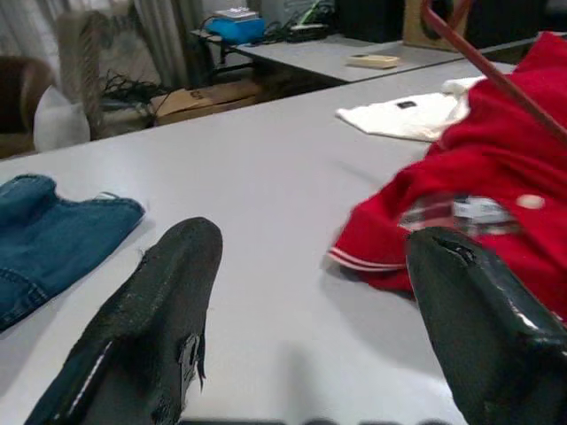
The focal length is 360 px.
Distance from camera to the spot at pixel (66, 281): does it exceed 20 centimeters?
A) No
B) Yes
B
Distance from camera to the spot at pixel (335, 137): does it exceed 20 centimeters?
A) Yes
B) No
A
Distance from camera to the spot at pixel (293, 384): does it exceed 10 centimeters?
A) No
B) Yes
B
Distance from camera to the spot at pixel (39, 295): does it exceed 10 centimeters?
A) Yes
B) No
A
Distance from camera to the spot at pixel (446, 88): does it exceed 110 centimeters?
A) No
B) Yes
A
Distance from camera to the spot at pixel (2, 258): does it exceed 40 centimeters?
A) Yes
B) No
B
